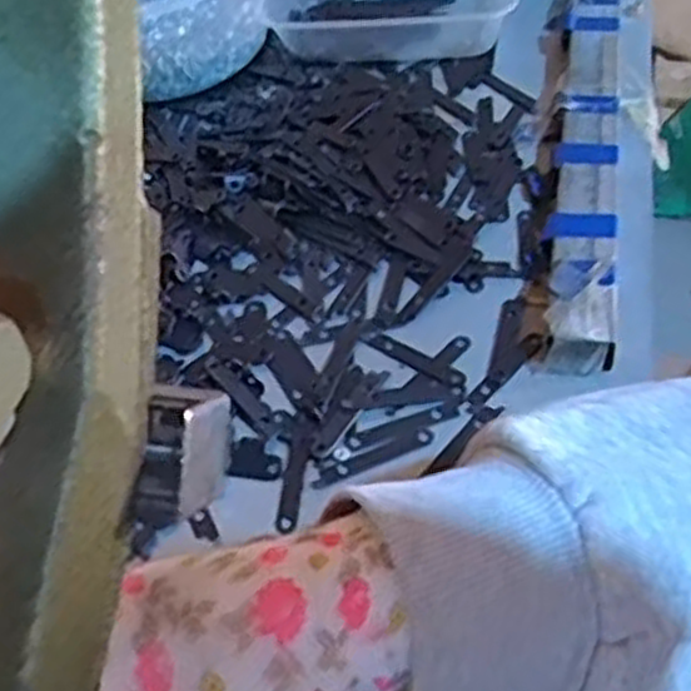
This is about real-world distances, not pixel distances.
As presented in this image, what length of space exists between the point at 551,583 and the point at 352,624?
0.06 m

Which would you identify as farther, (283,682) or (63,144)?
(283,682)

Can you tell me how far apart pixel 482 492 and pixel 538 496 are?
0.052ft

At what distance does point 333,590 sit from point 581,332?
0.20 meters

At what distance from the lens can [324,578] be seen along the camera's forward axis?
9.81 inches

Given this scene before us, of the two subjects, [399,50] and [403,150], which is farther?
[399,50]

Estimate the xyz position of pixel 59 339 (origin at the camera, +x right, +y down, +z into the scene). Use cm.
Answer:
(-4.4, -0.1, 14.6)

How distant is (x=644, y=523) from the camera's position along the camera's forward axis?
25.7cm

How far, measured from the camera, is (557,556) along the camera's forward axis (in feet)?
0.84

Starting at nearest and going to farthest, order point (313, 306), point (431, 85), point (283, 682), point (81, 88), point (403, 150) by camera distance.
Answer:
point (81, 88) → point (283, 682) → point (313, 306) → point (403, 150) → point (431, 85)

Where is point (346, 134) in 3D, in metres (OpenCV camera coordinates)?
(0.000, -0.118, 0.521)

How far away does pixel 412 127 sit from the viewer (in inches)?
20.84

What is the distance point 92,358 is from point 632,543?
0.17 m

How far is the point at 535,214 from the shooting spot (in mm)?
483

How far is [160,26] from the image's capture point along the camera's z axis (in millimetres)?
596

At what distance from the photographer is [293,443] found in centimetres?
39.9

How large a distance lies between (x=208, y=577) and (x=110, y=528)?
9.3cm

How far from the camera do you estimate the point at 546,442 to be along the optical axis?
27.9 cm

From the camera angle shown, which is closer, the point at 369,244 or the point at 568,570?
the point at 568,570

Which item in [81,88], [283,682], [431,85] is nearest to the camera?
[81,88]

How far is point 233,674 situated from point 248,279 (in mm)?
259

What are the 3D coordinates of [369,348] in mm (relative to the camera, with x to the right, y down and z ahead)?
(11, 1, 433)

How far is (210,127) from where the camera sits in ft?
1.82
